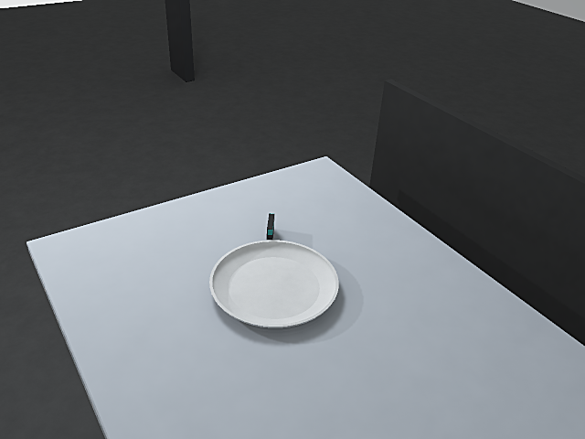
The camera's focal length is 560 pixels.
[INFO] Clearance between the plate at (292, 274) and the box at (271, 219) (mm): 10
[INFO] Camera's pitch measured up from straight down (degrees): 55
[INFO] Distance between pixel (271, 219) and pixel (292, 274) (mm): 130
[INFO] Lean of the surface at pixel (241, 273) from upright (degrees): 90
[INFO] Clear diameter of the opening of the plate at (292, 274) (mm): 205
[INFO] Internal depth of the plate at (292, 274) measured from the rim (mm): 15
